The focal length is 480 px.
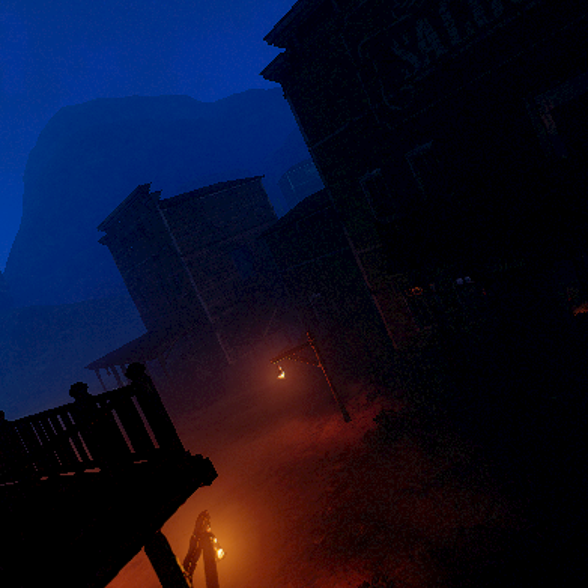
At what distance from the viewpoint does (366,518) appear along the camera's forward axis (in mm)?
11176

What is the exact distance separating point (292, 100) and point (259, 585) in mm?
14233

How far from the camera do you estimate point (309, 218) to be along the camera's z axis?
883 inches

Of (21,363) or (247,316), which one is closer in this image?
(247,316)

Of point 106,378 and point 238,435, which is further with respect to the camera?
point 106,378

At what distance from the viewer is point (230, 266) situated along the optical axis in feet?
100

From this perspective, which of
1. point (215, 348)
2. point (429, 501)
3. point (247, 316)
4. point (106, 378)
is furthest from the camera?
point (106, 378)

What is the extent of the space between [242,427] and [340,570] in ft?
36.2

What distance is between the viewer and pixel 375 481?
488 inches

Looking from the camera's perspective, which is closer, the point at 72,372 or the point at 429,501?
the point at 429,501

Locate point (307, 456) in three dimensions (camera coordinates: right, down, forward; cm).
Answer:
(42, 509, 1539)

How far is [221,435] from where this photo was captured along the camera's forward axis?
20763 millimetres

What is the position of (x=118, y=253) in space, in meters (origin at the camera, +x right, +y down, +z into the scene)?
(-12.98, -3.03, 35.30)

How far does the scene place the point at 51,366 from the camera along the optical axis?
6544cm

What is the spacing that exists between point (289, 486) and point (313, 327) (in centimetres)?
1201

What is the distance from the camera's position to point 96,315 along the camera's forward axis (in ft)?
231

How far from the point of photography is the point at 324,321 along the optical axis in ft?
82.2

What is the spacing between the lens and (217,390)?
28.3 m

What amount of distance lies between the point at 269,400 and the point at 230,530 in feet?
30.8

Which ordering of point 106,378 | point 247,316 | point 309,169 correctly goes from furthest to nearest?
point 309,169 → point 106,378 → point 247,316

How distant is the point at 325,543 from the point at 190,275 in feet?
66.5

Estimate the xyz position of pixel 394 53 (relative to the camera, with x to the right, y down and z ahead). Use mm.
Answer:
(2798, -6703, 13128)

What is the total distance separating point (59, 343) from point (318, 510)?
63800 mm
